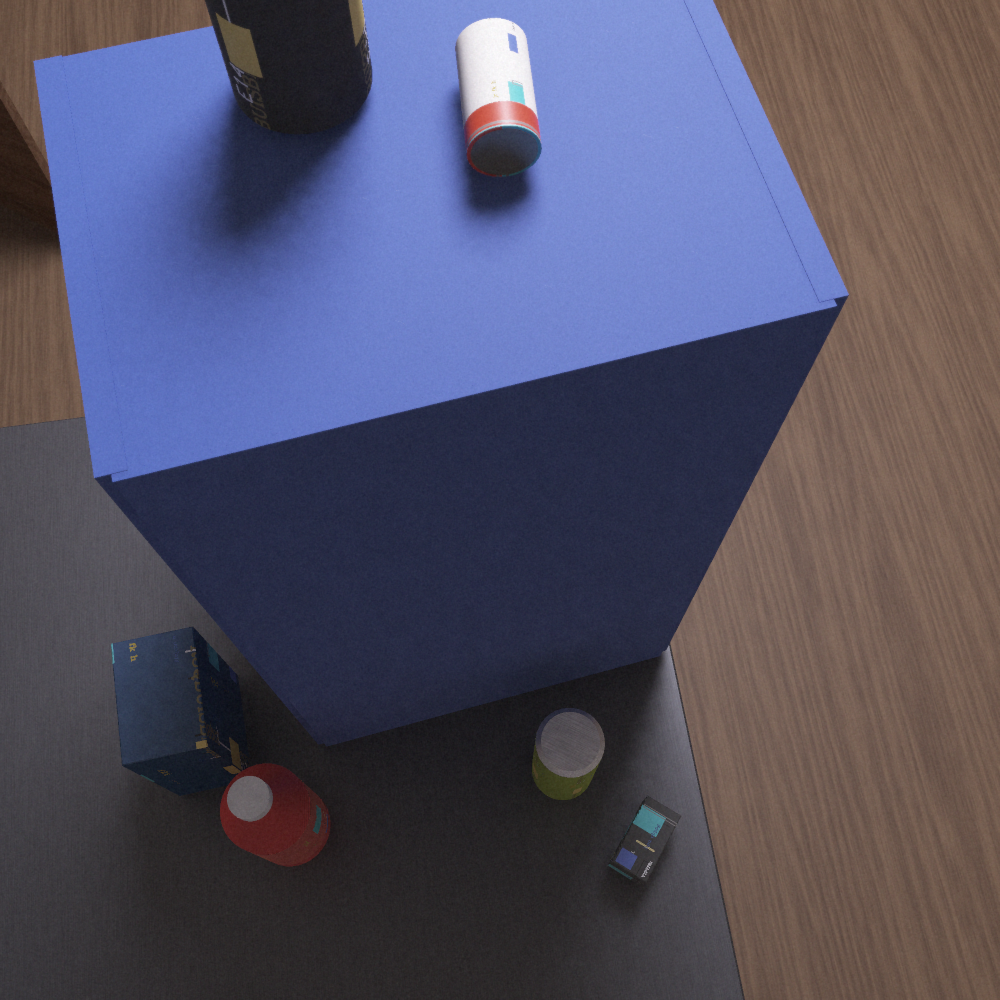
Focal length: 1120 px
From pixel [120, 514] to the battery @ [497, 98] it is 72 cm.
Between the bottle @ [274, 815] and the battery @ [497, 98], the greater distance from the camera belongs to the bottle.
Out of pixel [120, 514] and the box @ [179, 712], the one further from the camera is pixel [120, 514].
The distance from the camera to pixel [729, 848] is 153 cm.
